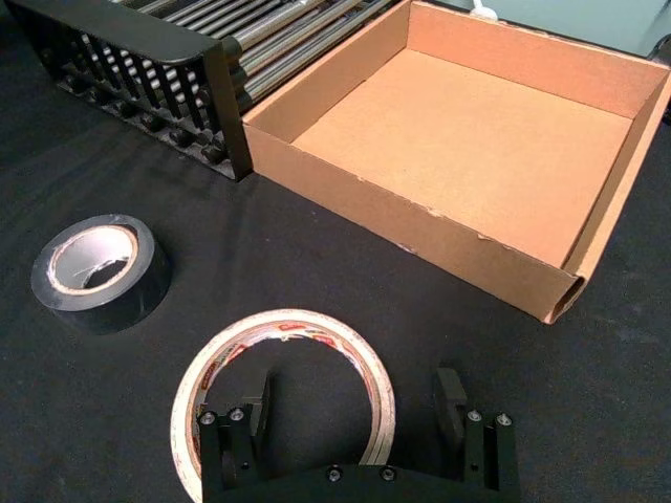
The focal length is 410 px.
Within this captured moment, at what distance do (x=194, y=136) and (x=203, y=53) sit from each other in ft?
0.29

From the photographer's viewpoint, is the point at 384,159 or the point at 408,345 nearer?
the point at 408,345

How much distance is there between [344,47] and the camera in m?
0.29

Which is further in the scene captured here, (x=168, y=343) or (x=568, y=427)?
(x=168, y=343)

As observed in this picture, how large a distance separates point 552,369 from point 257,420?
13.2 centimetres

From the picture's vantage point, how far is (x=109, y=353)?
0.20 metres

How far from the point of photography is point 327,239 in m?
0.24

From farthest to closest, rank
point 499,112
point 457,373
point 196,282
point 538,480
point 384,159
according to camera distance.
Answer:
1. point 499,112
2. point 384,159
3. point 196,282
4. point 457,373
5. point 538,480

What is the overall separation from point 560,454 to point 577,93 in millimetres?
259

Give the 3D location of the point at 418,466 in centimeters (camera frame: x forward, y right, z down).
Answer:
(16.5, 3.2, 8.4)

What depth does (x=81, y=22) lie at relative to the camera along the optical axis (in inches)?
8.74

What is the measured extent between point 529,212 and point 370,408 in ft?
0.49

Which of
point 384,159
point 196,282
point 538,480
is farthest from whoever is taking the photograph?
point 384,159

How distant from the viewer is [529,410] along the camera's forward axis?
176 millimetres

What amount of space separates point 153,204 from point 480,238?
19.6cm

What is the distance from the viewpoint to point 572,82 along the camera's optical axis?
299 millimetres

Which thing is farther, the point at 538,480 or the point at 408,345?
the point at 408,345

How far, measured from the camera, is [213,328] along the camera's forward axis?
0.672ft

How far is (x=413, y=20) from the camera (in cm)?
34.3

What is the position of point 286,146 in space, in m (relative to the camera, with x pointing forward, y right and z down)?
(0.231, -0.029, -0.062)

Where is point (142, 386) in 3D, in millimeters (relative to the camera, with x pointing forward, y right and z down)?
(188, -90, 59)

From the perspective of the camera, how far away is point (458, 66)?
34.1 cm

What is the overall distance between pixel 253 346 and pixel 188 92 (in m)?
0.16
